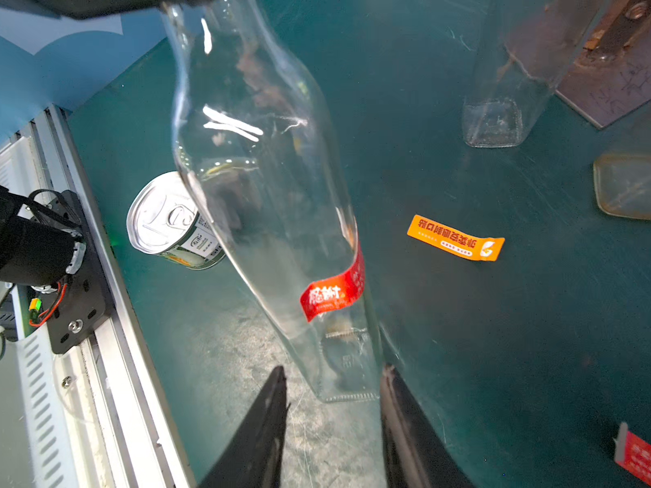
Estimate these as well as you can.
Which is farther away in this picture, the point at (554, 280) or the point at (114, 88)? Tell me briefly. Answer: The point at (114, 88) sits farther back.
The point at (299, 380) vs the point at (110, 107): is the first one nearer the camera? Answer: yes
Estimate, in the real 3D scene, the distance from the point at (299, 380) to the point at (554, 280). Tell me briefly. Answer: Straight line: 22.4 cm.
